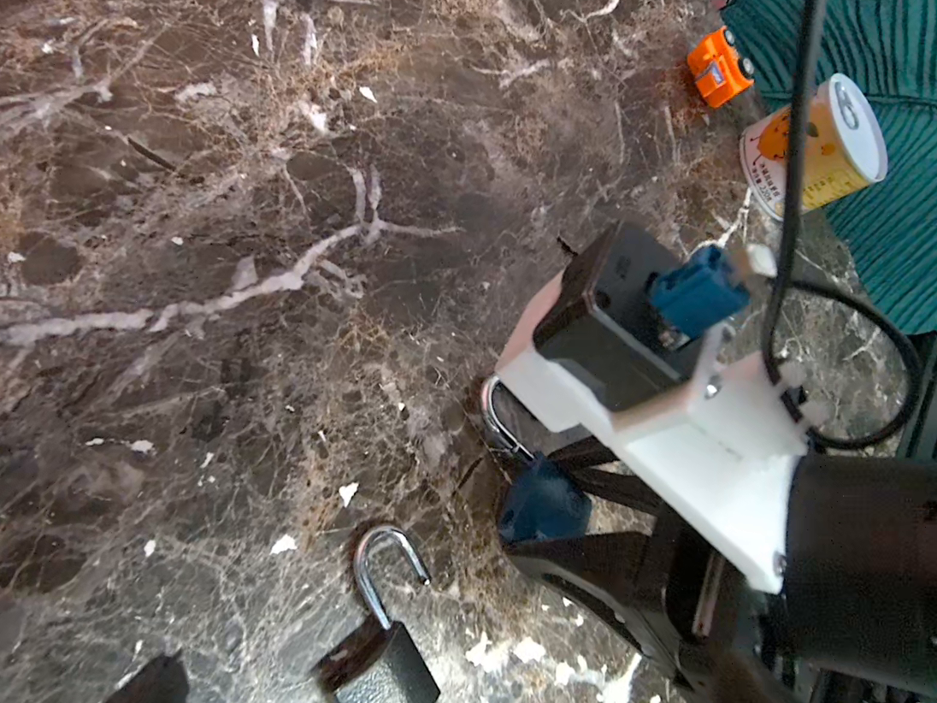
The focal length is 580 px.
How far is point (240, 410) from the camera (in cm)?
19.9
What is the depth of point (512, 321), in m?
0.273
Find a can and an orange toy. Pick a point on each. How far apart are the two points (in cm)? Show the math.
Can: at (845, 162), depth ≈ 37.8 cm
Orange toy: at (720, 68), depth ≈ 39.7 cm
Offset across the image ≈ 9.9 cm
Depth offset = 39.7 - 37.8 = 1.9 cm
Total distance = √(offset across the image² + depth offset²) = √(9.9² + 1.9²) = 10.1 cm
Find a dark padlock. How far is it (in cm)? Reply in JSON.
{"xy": [378, 682], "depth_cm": 19.0}
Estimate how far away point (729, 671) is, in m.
0.091
